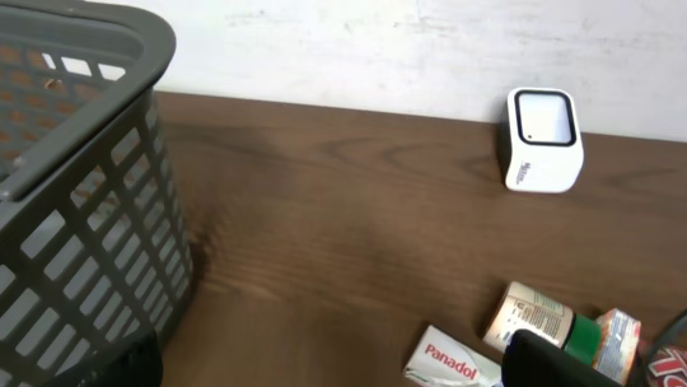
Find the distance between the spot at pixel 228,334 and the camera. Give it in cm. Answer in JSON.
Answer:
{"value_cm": 41.0}
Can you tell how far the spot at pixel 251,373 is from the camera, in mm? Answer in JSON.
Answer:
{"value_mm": 385}
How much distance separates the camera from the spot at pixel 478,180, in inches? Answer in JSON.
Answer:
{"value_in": 22.1}
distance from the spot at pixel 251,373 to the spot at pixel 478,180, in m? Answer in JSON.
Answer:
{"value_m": 0.374}
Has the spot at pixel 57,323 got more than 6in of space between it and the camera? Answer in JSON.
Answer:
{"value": true}
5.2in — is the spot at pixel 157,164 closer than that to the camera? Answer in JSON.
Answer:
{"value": false}
